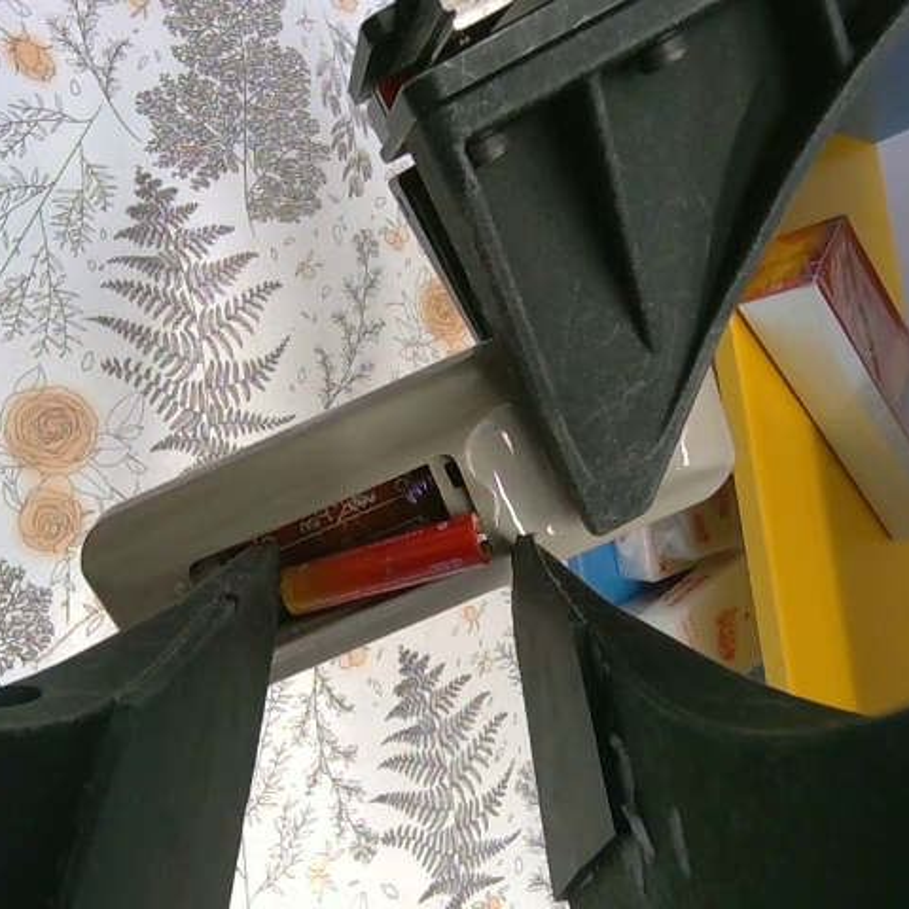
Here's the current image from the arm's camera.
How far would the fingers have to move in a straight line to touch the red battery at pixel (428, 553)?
About 1.0 cm.
